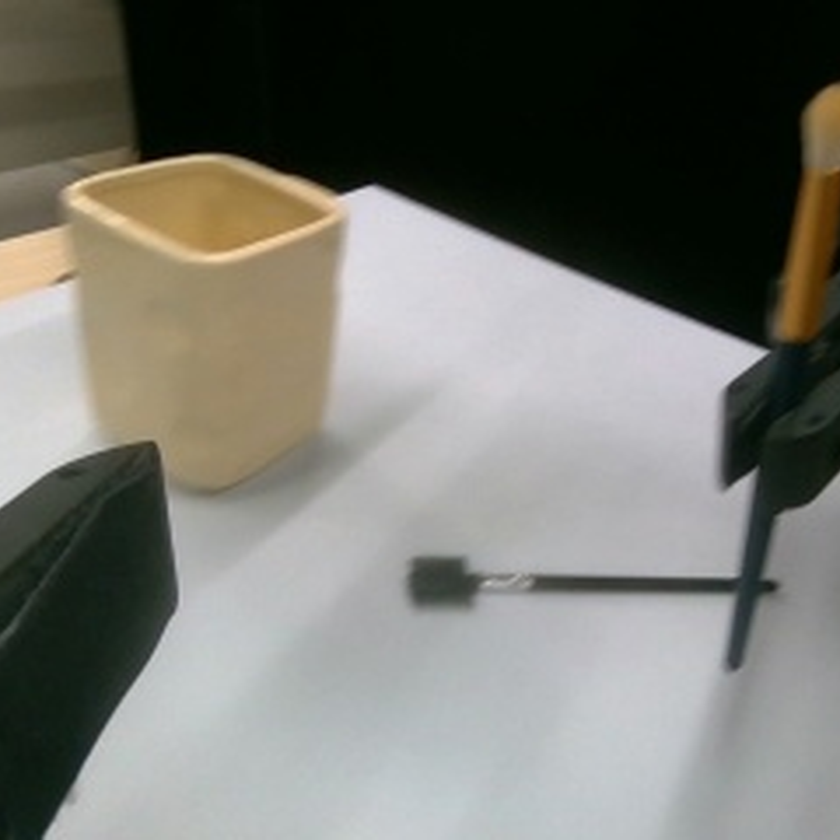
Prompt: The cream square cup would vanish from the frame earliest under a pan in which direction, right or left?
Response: Right

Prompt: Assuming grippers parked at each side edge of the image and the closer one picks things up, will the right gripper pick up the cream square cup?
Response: No

